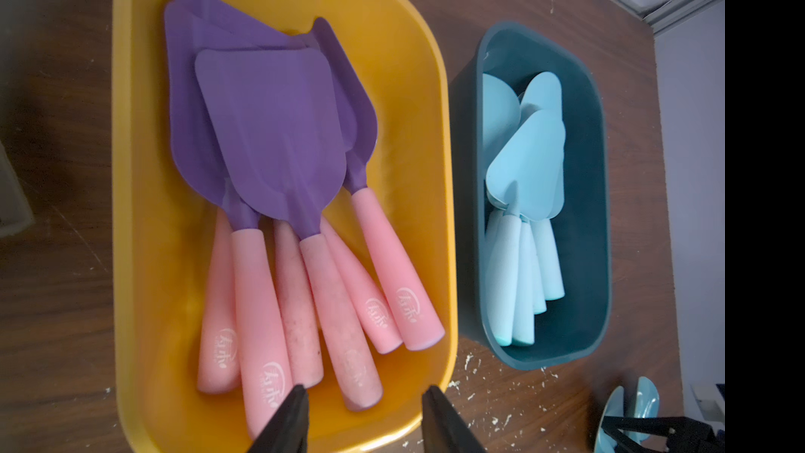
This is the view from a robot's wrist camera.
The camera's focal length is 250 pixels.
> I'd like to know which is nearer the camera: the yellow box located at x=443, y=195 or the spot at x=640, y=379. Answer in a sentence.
The yellow box located at x=443, y=195 is closer.
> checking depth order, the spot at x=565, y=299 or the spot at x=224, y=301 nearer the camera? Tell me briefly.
Going with the spot at x=224, y=301.
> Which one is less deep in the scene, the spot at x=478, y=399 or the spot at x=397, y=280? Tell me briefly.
Closer: the spot at x=397, y=280
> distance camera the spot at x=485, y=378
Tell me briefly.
Depth: 25.5 cm.
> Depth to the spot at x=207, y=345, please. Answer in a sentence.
It's about 13.1 cm away.
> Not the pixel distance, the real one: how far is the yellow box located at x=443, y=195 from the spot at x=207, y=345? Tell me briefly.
About 15.8 cm, straight-line.
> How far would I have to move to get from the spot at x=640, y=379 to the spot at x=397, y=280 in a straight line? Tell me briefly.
About 44.3 cm apart.
